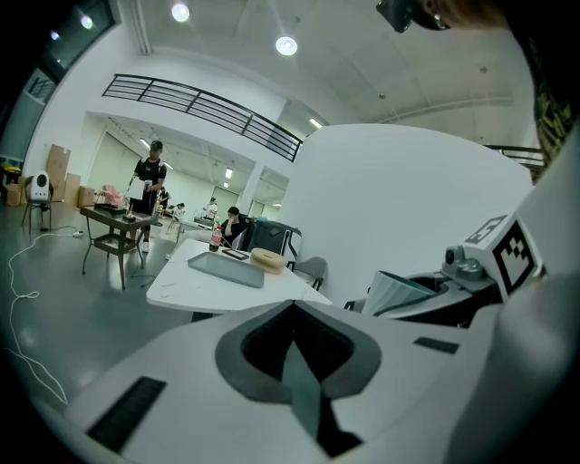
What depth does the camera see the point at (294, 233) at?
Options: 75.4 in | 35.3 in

75.4 in

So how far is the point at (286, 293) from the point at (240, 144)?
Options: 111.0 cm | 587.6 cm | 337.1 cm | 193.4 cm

337.1 cm

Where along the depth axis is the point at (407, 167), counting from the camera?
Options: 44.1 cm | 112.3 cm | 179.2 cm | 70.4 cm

112.3 cm

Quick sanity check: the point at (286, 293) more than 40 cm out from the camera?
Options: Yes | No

Yes

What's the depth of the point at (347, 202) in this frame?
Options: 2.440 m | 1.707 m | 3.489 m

1.707 m

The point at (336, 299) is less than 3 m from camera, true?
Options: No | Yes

Yes

